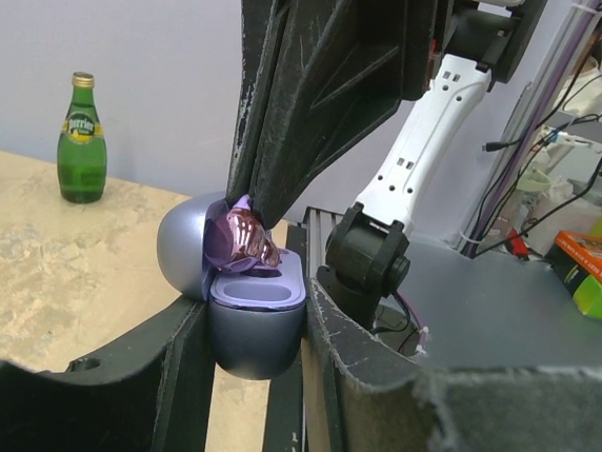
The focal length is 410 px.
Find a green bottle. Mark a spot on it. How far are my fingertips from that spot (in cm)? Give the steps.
Where the fingertips would meet: pixel (259, 288), depth ≈ 14.8 cm
Green bottle: pixel (82, 153), depth ≈ 58.0 cm
Ahead = object depth - fingertip depth = 58.0 - 14.8 = 43.2 cm
Right of the fingertips ≈ -27.6 cm
Down from the fingertips ≈ -12.0 cm
Straight-line distance = sqrt(ahead^2 + right^2 + down^2) = sqrt(43.2^2 + (-27.6)^2 + (-12.0)^2) = 52.6 cm
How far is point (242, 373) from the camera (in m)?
0.112
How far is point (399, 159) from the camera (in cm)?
43.9
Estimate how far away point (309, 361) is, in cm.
11.7
